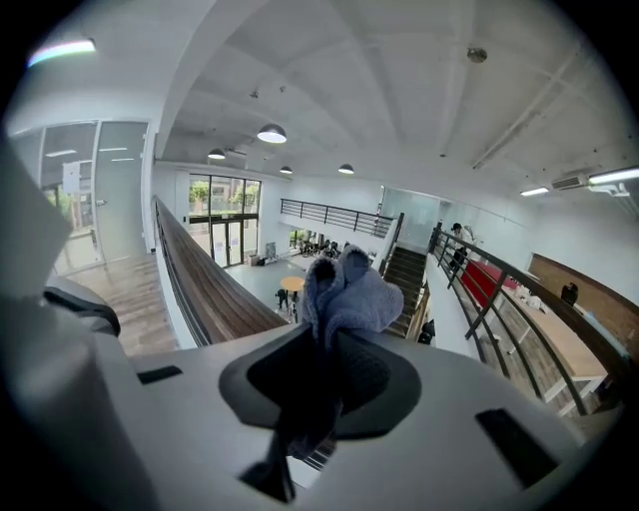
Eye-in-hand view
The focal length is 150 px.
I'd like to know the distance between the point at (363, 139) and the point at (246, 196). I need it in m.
The estimated distance from the point at (246, 196) to the point at (363, 139) is 6.08m.
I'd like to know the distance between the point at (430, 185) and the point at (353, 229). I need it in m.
The estimated distance from the point at (353, 229) to the point at (430, 185) is 3.59m.
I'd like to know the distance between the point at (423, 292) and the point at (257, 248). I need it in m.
The estimated distance from the point at (257, 248) to the point at (423, 292) is 8.31m.
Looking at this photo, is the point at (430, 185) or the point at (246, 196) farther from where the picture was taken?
Comparing the point at (246, 196) and the point at (430, 185), the more distant object is the point at (246, 196).
